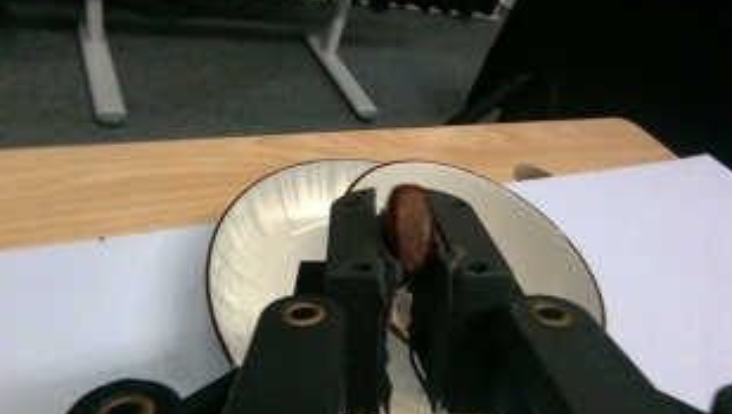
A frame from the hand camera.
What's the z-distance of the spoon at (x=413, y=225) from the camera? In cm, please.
9.3 cm
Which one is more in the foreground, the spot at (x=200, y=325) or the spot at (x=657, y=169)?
The spot at (x=200, y=325)
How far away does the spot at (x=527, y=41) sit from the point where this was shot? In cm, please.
144.2 cm
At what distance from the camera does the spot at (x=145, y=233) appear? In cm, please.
25.3 cm
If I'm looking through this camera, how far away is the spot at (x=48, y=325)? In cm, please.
20.4 cm
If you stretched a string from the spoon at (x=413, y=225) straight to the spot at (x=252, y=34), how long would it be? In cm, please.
186.5 cm
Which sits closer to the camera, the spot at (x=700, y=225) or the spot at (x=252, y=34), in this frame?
The spot at (x=700, y=225)
